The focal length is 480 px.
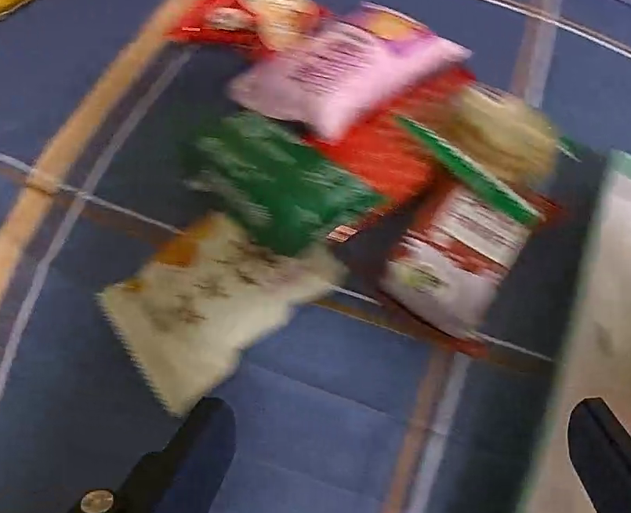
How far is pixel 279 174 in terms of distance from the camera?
7.21 inches

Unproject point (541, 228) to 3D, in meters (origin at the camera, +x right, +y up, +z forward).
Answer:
(0.105, 0.014, 0.208)

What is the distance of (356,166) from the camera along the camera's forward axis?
0.215 metres

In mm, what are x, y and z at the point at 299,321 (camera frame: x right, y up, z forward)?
(-7, -27, 199)

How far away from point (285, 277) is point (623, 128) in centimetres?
20.8

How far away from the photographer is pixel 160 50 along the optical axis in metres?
0.269

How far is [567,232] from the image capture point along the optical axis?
0.677 ft

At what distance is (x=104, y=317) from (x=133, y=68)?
0.501ft

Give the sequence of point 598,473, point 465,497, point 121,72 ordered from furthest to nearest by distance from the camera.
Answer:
point 121,72 → point 465,497 → point 598,473

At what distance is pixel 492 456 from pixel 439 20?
247mm

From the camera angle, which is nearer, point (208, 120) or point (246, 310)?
point (246, 310)

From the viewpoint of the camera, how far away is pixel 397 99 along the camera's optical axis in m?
0.227

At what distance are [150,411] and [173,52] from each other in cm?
20.4

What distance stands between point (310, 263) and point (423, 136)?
0.067m

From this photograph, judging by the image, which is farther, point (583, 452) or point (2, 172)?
point (2, 172)

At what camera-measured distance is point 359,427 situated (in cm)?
18.0

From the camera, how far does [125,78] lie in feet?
0.859

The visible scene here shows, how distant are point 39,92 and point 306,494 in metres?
0.283

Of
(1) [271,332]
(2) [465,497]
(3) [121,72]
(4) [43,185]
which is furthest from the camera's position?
(3) [121,72]

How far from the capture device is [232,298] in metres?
0.186

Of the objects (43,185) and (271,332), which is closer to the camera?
(271,332)

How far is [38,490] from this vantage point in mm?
175

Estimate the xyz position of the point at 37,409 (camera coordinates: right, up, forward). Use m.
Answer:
(-0.133, -0.068, 0.189)
